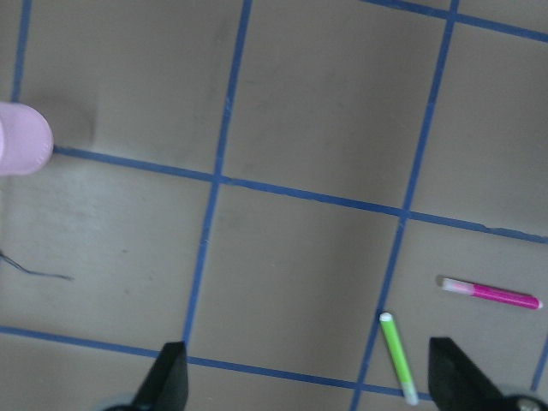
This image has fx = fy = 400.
What distance separates the spot at pixel column 425, row 265 from the camera?
20.1 in
What is the distance between the camera and the spot at pixel column 276, row 101?
18.6 in
Please tell me the depth of the spot at pixel column 229, row 136 as seen from the camera.
18.7 in
How far do you reckon the spot at pixel column 250, row 211 is from the spot at pixel column 35, row 129?
10.0 in
If you measured from the camera, would the spot at pixel column 35, row 129 or the spot at pixel column 38, row 380 be closer?
the spot at pixel column 35, row 129
Estimate the true distance between the spot at pixel column 425, row 265 and the spot at pixel column 38, row 380.
20.5 in
What depth would a depth sensor at the camera report for the spot at pixel column 250, row 211?
19.3 in
